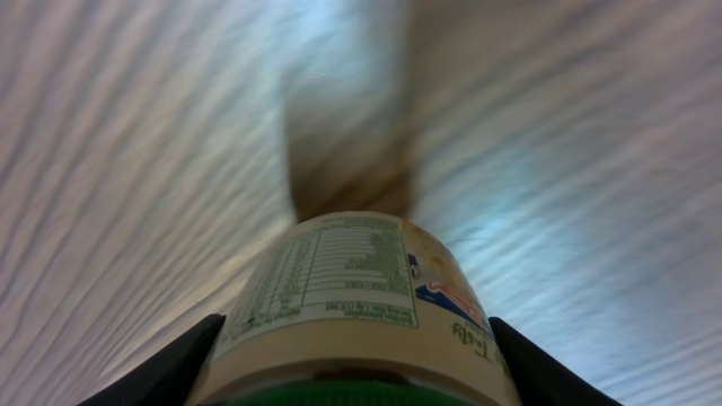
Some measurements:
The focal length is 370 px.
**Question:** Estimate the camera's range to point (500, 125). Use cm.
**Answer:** From the lens, point (500, 125) is about 12 cm away.

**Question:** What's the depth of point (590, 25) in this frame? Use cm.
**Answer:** From where the picture was taken, point (590, 25) is about 10 cm away.

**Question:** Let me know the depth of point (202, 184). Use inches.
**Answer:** The z-distance from the camera to point (202, 184) is 5 in.

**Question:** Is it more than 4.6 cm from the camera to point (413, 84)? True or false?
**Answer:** True.

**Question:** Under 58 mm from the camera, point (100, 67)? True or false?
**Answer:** False.

